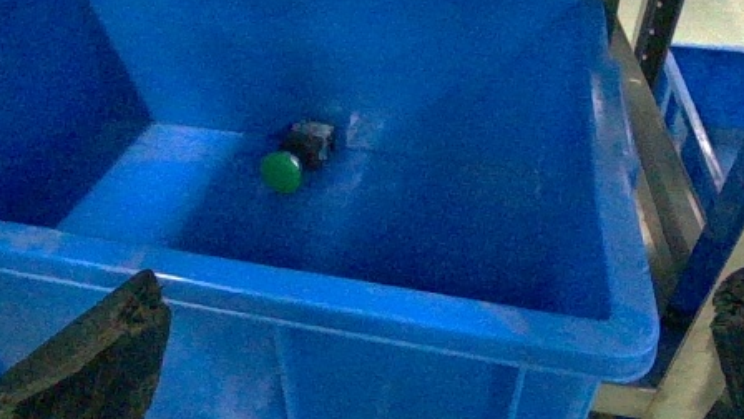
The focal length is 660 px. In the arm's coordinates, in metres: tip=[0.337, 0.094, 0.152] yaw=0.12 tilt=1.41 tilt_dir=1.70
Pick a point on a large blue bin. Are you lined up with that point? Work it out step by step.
Large blue bin: at (404, 328)
Where the gripper would land if it went straight down: below the image
Error right in the image ≈ -0.008 m
Error up in the image ≈ 0.079 m
Image right, in the arm's axes = (cos(yaw), sin(yaw)) = (cos(0.12), sin(0.12)) = (0.993, 0.120)
Image up, in the arm's axes = (-sin(yaw), cos(yaw)) = (-0.120, 0.993)
Move = error right * image right + error up * image up = -0.008 * (0.993, 0.120) + 0.079 * (-0.120, 0.993) = (-0.017, 0.077) m
Target = tip + move = (0.337, 0.094) + (-0.017, 0.077) = (0.320, 0.171) m
Distance to move = sqrt((-0.017)^2 + 0.077^2) = 0.079 m
Lined up (within 0.02 m)? 0.079 >= 0.02, so no
